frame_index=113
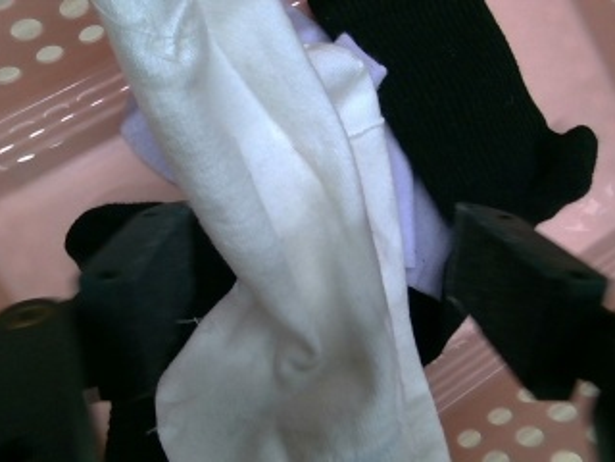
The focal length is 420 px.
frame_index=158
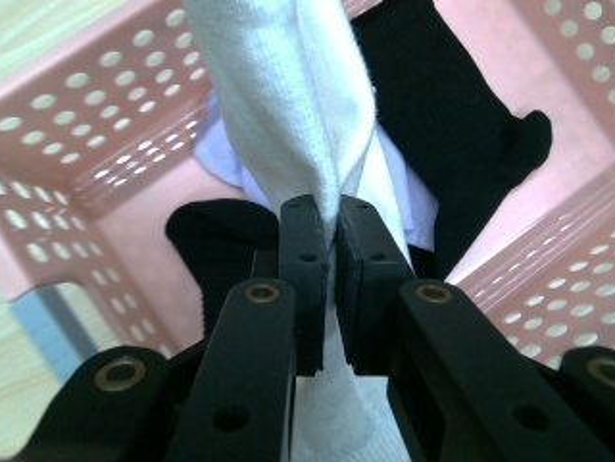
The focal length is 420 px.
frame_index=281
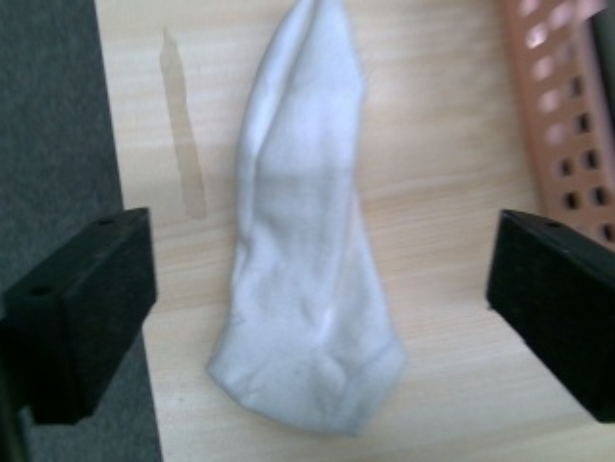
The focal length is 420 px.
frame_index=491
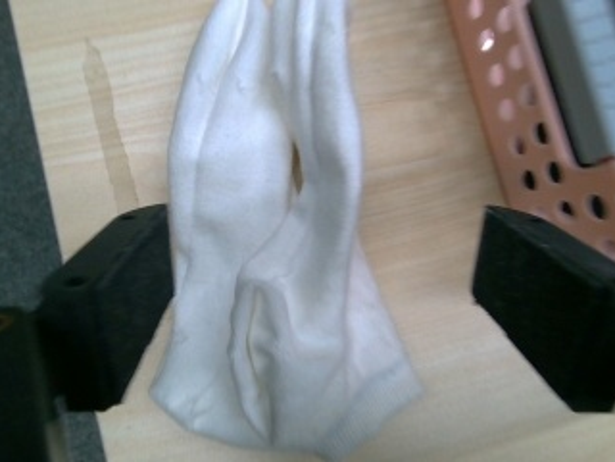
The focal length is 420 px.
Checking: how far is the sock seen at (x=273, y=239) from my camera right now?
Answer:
15.5 cm
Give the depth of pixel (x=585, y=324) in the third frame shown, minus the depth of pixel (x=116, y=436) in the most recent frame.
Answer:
-9.7 cm
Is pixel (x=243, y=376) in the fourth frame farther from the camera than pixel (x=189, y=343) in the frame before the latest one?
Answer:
no
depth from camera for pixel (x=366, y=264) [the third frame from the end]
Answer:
8.4 cm
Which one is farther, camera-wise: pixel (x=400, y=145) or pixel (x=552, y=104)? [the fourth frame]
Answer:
pixel (x=400, y=145)
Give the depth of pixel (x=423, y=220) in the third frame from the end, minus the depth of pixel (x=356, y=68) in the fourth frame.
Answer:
3.1 cm
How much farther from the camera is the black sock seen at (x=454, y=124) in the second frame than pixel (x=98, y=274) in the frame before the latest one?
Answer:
15.2 cm
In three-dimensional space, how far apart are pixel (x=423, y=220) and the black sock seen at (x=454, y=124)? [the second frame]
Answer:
5.5 cm
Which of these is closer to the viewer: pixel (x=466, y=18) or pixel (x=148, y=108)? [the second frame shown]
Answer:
pixel (x=148, y=108)
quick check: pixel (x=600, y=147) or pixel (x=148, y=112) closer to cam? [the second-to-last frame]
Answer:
pixel (x=600, y=147)
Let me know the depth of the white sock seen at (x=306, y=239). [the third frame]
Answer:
18.3 cm
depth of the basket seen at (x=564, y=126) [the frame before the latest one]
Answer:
18.1 cm
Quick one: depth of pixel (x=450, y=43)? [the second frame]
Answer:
23.5 cm
